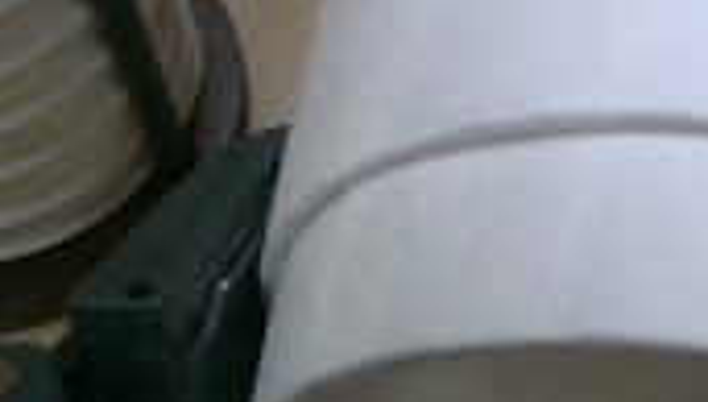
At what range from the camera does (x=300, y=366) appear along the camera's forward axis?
0.065 m

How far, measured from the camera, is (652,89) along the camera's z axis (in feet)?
0.179

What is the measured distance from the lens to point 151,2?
0.582 feet

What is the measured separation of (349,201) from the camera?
6.6 cm

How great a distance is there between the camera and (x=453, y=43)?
0.063 m

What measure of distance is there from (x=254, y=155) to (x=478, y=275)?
1.68 inches

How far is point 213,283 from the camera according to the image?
7.6 cm

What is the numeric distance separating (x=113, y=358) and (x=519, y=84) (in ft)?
0.119

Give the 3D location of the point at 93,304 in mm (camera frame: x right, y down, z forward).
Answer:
(-18, 7, 72)

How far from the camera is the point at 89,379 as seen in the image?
7.3 centimetres

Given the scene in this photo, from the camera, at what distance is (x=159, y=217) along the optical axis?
84 millimetres

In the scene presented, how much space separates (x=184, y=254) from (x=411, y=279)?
25mm

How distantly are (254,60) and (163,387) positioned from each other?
17.1 cm

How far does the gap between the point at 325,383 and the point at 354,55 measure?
2.5 centimetres

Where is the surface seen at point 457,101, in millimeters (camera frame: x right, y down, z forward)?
(7, -7, 61)

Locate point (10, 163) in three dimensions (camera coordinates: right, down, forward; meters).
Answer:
(-0.059, -0.007, 0.175)

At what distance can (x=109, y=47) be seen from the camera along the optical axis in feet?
0.553

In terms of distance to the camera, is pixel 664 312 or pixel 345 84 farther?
pixel 345 84
